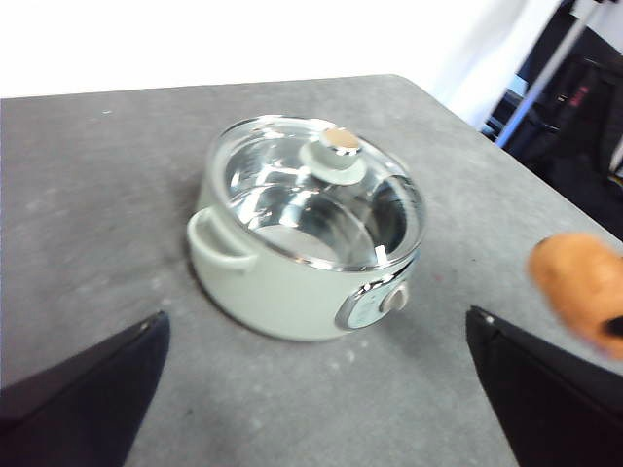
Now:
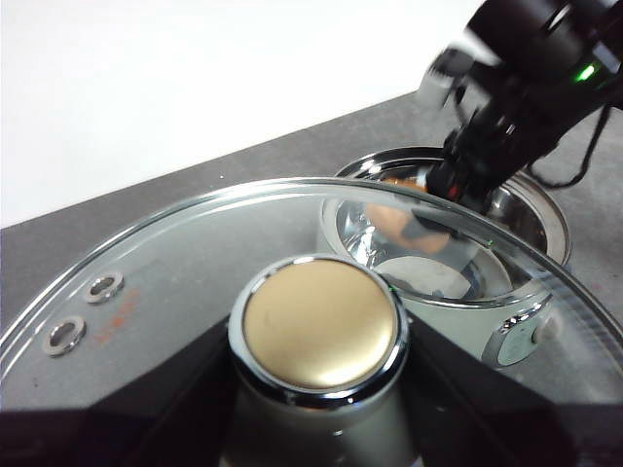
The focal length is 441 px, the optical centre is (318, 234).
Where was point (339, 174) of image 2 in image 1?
[235, 131]
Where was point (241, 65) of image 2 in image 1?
out of view
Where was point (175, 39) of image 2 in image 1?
out of view
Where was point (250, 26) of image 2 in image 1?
out of view
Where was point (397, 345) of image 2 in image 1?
moved
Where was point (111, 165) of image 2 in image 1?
out of view
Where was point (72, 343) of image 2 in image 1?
out of view
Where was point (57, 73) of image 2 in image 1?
out of view
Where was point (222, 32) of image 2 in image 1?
out of view
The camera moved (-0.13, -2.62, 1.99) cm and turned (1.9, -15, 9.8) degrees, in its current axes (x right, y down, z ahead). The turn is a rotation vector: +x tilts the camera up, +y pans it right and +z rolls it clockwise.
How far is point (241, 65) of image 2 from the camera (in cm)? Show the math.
In image 1: out of view, so can't triangulate
Depth ≈ 69.4 cm
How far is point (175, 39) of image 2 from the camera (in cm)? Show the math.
In image 1: out of view, so can't triangulate
Depth ≈ 61.5 cm
